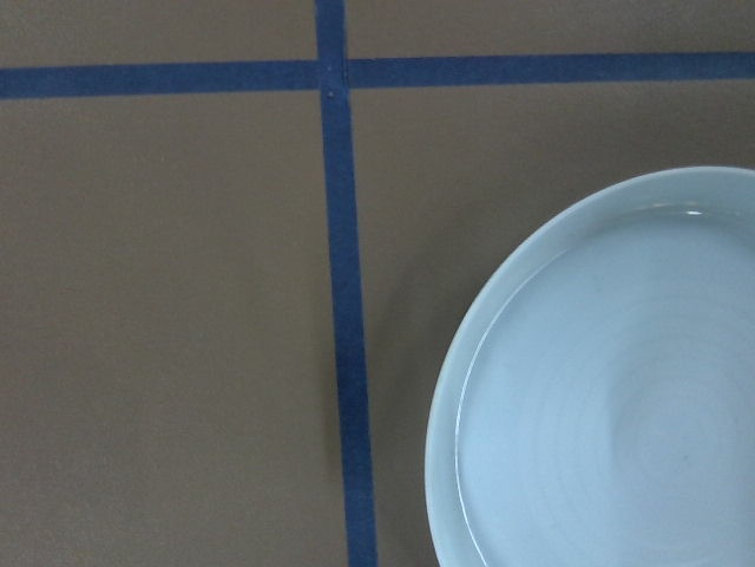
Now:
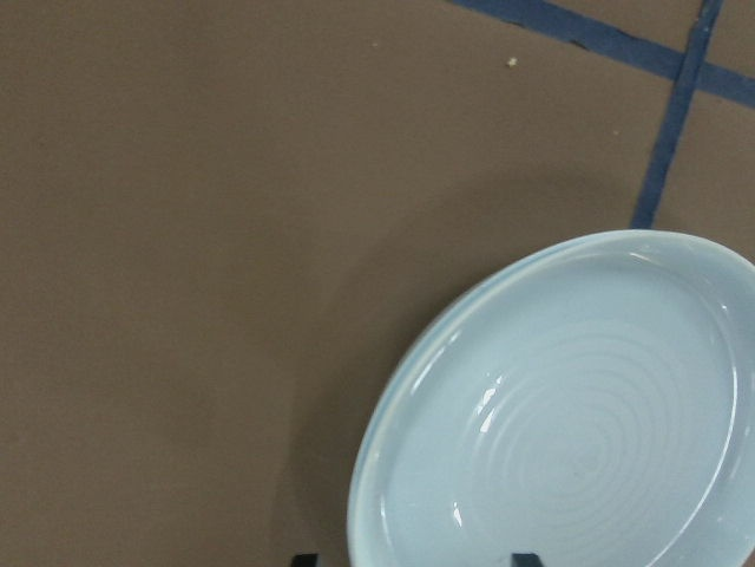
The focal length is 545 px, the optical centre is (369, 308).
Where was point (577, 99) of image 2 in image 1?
out of view
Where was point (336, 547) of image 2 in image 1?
out of view
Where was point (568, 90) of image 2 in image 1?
out of view
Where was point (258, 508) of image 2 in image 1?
out of view
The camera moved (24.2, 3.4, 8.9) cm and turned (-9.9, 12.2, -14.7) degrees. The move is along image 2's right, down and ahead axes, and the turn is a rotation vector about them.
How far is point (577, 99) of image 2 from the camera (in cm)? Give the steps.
In image 1: out of view, so can't triangulate
Depth ~ 18.2 cm
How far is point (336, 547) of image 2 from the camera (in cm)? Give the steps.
In image 1: out of view, so can't triangulate
Depth ~ 20.0 cm
